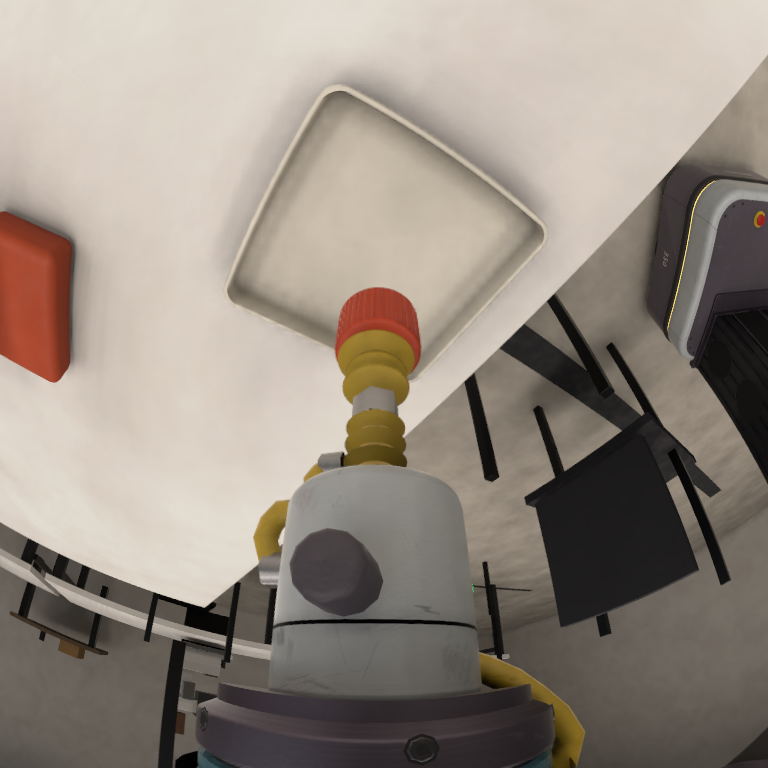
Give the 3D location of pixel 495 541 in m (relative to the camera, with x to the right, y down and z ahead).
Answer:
(0.752, 1.063, 2.359)

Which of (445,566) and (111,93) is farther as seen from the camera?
(111,93)

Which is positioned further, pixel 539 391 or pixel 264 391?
pixel 539 391

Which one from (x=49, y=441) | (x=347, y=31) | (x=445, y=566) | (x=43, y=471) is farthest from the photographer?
(x=43, y=471)

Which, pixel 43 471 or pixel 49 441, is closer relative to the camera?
pixel 49 441

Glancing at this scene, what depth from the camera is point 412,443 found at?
5.115ft

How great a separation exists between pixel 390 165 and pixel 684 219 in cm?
100.3

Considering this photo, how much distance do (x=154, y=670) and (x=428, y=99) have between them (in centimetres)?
519.2

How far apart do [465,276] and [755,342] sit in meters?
1.06

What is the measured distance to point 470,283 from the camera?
0.694ft

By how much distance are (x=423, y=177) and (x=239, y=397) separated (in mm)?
208

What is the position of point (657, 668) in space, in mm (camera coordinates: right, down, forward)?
(3630, 3776, 3136)

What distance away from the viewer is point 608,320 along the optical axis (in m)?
1.12

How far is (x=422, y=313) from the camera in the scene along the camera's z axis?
0.23 meters

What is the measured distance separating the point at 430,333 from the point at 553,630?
671.7 cm

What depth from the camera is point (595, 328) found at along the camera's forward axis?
114.6 cm

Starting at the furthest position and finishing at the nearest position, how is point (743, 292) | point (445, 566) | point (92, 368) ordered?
point (743, 292), point (92, 368), point (445, 566)

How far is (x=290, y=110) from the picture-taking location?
0.15 meters

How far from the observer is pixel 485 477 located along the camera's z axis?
968 mm

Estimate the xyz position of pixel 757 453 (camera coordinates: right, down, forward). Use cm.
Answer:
(97.3, 18.1, 64.5)

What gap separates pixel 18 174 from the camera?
0.14 metres

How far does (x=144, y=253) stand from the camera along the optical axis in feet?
0.64

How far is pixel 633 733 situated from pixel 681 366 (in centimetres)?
544.9
